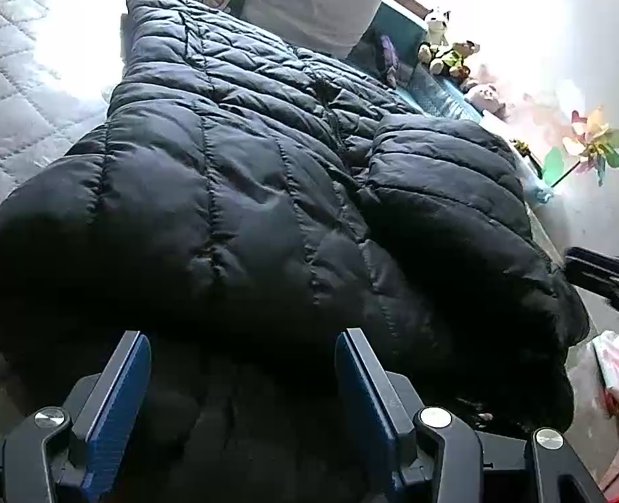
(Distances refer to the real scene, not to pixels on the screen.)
The vector from the spot at pixel (107,8) to the spot at pixel (235,271) has a length of 43.4 cm.
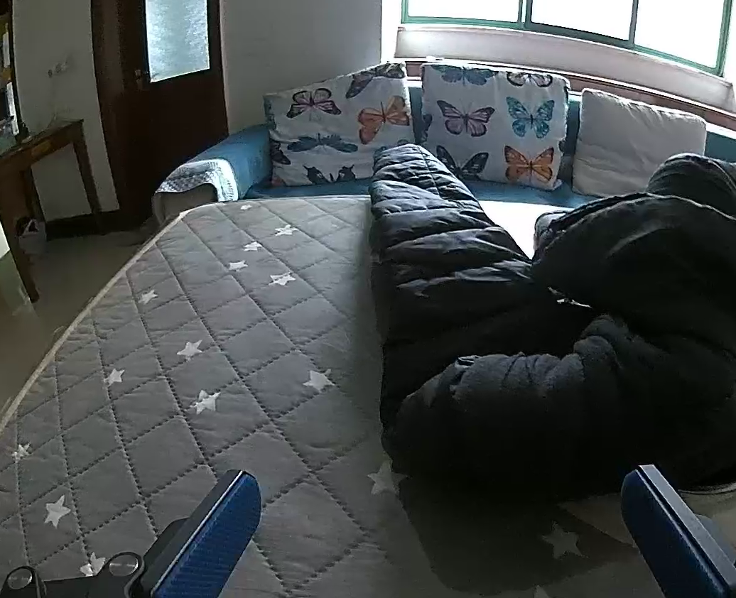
The vector from the spot at pixel (259,284) to the spot at pixel (173,535) has a length of 45.2 cm.
